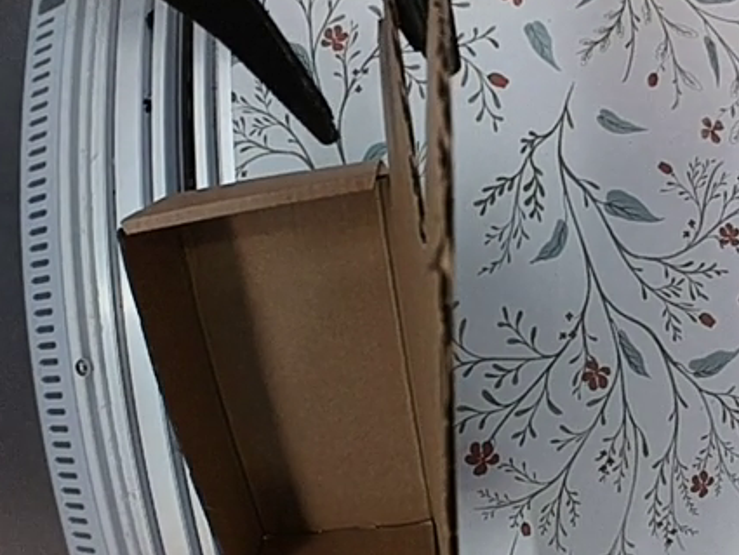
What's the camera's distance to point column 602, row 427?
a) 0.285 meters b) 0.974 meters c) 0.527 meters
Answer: a)
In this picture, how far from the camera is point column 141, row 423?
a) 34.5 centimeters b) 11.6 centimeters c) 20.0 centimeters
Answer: a)
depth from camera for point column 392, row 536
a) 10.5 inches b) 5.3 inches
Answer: a)
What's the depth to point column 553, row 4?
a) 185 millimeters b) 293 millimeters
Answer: b)
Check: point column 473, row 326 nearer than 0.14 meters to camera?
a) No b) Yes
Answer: a)
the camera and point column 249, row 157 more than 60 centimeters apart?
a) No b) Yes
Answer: a)
